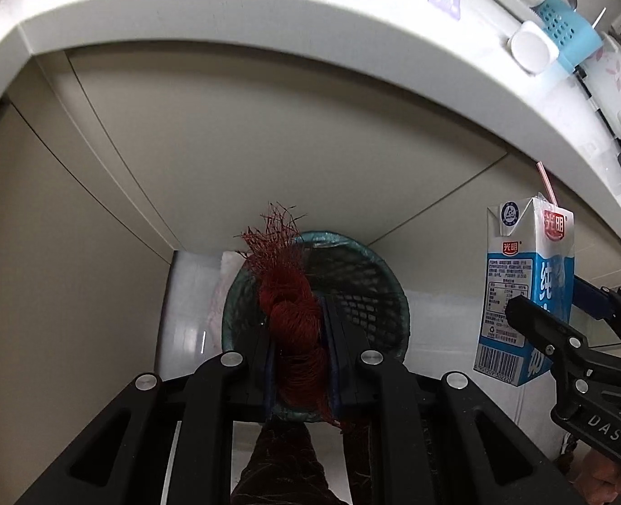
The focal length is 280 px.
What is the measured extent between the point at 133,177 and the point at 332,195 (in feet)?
0.914

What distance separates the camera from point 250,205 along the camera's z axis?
38.4 cm

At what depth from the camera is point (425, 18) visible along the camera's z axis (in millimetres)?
113

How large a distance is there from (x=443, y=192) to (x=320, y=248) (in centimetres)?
21.0

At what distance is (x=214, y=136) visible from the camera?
234 mm

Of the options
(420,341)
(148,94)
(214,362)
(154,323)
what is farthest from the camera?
(420,341)

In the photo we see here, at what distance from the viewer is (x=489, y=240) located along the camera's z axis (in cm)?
14.8

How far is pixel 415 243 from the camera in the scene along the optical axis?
1.475 ft

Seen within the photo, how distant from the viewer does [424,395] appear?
0.225 ft

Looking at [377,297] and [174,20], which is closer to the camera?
[174,20]

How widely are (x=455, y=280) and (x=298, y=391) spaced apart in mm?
706

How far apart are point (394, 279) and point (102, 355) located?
510 millimetres

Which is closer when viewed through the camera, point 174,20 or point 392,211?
point 174,20

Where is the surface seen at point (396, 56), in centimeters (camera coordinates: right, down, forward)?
(4.8, -10.5, 11.8)

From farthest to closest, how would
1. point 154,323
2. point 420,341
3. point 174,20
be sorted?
point 420,341
point 154,323
point 174,20

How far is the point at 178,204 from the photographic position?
16.01 inches

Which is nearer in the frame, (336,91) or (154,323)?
(336,91)

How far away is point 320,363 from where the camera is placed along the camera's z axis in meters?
0.093

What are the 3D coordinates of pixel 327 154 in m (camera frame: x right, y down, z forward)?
(0.016, -0.091, 0.250)

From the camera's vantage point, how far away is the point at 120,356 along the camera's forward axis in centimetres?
44.0

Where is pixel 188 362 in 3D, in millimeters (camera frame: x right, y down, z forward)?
(-367, 338, 743)

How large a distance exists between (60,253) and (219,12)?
1.012 feet

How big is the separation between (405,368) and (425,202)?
0.912 ft
